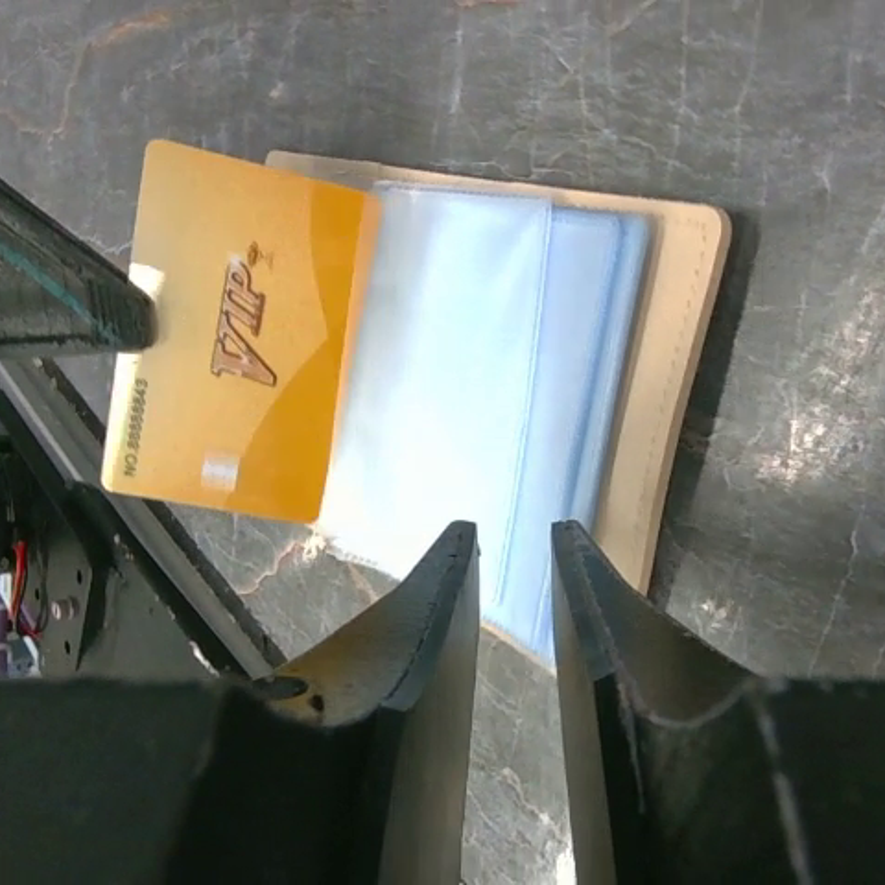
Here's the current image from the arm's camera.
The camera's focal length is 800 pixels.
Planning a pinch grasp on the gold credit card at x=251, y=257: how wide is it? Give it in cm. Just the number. 4.4
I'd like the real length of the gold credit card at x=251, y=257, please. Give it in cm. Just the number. 8.4
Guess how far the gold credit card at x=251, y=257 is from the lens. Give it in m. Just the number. 0.188
